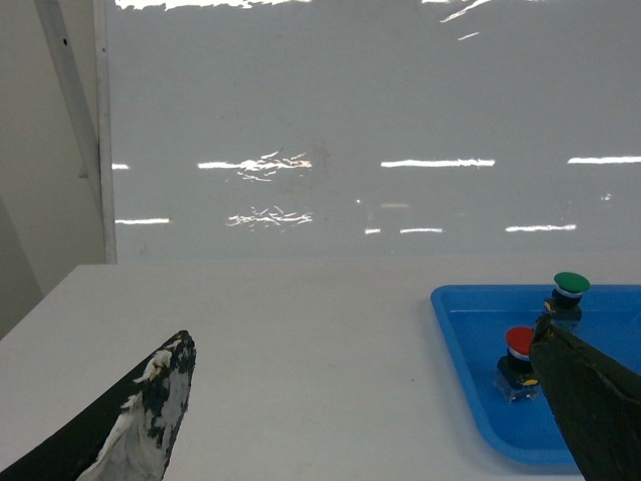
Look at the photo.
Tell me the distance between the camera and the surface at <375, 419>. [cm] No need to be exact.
40
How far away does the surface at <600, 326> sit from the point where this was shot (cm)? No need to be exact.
51
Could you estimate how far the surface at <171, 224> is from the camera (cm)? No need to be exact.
69
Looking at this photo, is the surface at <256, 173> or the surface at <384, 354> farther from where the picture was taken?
surface at <256, 173>
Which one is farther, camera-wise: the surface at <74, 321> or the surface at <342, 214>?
surface at <342, 214>
